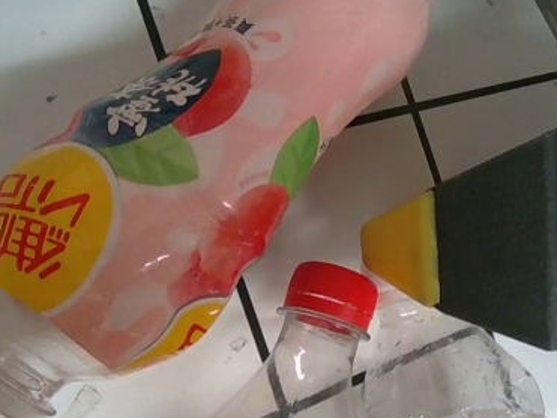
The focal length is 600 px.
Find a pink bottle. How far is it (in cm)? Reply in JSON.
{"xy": [122, 233], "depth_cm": 14.5}
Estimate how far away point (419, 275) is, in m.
0.174
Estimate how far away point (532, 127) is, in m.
0.289
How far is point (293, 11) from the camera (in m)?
0.176
